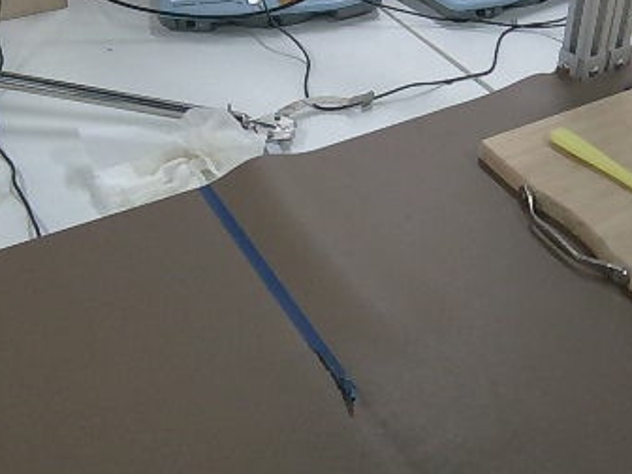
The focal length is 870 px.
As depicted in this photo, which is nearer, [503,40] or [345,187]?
[345,187]

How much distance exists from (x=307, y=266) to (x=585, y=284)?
0.20m

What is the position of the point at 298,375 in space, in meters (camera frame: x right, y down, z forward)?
(-0.011, 0.085, 0.549)

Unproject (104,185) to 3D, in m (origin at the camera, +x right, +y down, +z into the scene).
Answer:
(-0.205, -0.051, 0.862)

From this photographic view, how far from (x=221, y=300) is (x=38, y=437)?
0.473 ft

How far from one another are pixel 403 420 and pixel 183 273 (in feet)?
0.64

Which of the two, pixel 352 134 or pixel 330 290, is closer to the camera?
pixel 330 290

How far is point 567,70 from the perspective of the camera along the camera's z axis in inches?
31.76

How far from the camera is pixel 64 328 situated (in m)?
0.59

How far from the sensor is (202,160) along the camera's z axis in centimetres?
88.1

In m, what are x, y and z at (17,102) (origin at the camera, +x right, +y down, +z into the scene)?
(-0.336, -0.153, 1.007)

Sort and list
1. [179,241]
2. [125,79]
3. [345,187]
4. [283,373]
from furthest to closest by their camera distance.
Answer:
[125,79] → [345,187] → [179,241] → [283,373]

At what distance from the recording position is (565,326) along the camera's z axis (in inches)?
22.54

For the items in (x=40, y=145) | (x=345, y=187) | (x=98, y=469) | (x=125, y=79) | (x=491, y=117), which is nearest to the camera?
(x=98, y=469)

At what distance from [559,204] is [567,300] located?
88mm

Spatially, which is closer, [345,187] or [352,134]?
[345,187]

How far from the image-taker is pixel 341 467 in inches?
19.54

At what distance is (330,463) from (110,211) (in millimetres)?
424

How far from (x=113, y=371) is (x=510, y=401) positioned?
0.802 ft

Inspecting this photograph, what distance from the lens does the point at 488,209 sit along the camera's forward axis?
668mm

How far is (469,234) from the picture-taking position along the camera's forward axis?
2.123 ft

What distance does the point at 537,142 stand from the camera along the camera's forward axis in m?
0.70

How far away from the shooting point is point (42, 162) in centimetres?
91.4
